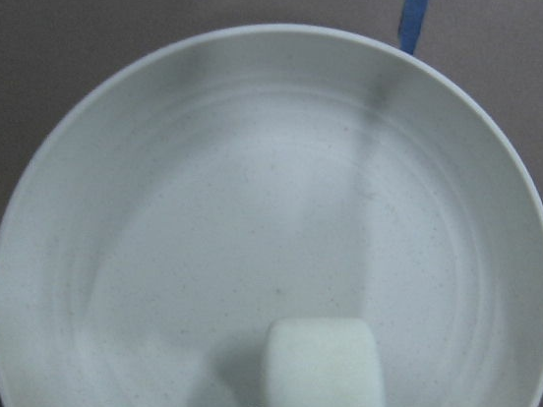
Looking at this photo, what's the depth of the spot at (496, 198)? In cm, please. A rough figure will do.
18
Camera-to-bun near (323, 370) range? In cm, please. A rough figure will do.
15
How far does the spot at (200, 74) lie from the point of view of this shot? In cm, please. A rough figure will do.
18
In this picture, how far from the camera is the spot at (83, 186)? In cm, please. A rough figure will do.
18
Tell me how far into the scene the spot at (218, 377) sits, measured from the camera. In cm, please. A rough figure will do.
19
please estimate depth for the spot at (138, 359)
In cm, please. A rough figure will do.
19
